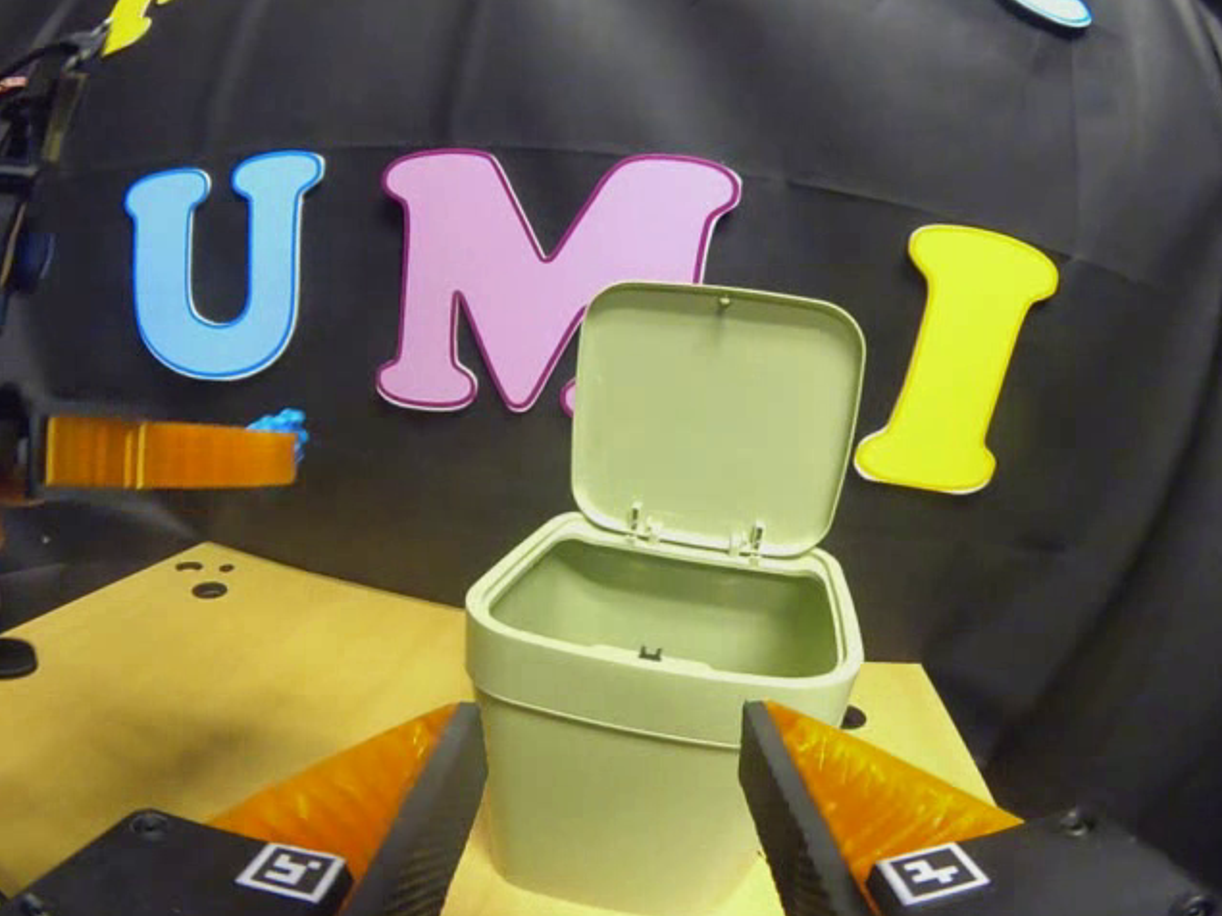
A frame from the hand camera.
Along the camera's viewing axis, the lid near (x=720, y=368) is 403 mm out.
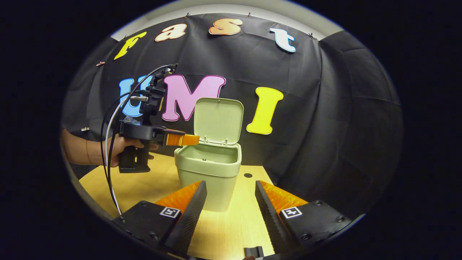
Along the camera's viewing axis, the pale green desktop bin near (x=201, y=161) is 293 mm out.
